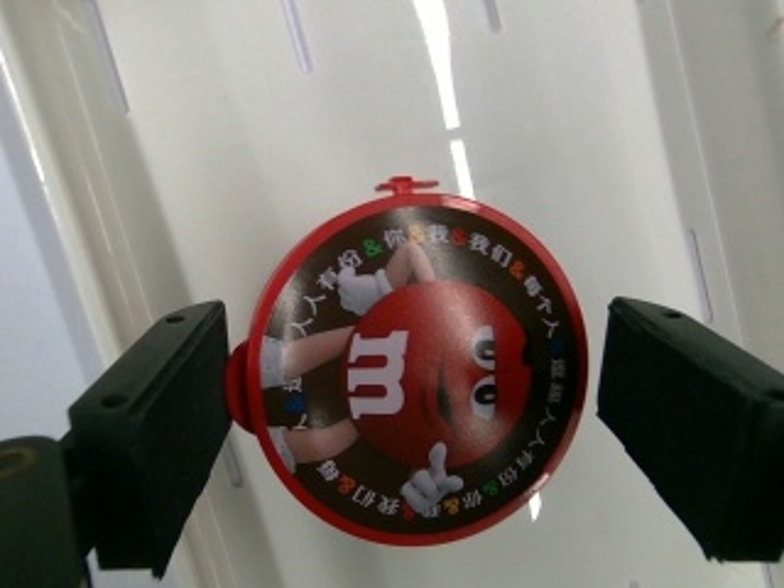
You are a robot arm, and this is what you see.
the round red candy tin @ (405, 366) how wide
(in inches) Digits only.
2.1
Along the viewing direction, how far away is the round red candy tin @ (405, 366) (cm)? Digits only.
7.9
